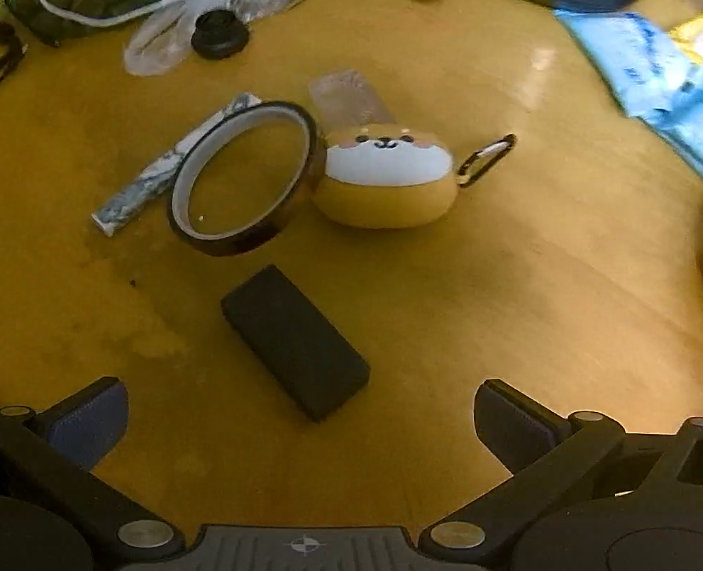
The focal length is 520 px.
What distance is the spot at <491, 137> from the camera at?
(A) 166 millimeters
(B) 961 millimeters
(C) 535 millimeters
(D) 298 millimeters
(D) 298 millimeters
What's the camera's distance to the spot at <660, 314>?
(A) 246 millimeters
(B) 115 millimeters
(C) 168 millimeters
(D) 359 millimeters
(A) 246 millimeters
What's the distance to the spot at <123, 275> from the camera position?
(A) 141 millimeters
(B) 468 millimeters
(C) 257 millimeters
(C) 257 millimeters
